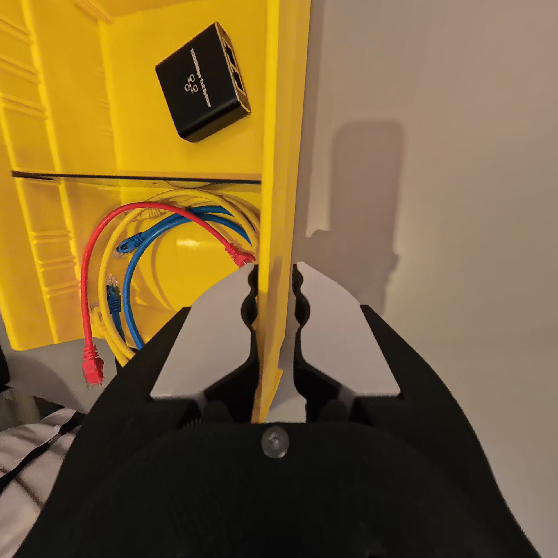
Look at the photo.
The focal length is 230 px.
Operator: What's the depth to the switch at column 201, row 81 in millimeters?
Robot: That's 166mm.
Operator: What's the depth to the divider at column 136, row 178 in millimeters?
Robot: That's 160mm.
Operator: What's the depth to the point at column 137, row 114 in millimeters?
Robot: That's 210mm.
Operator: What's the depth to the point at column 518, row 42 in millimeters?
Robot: That's 133mm.
